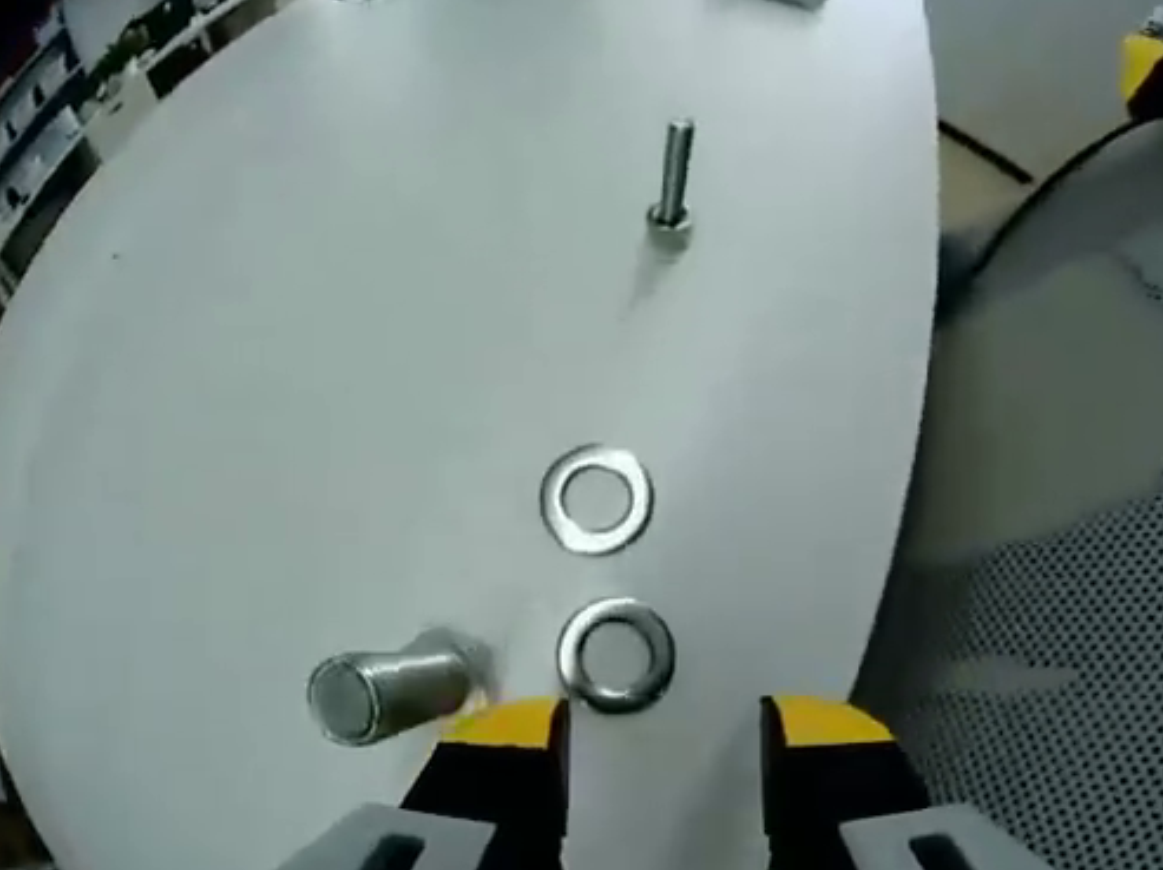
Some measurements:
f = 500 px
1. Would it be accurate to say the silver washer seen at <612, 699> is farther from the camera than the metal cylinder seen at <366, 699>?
yes
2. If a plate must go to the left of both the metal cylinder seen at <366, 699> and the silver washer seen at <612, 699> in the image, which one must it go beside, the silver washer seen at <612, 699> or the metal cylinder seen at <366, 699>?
the metal cylinder
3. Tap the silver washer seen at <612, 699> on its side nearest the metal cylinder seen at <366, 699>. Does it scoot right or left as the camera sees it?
right
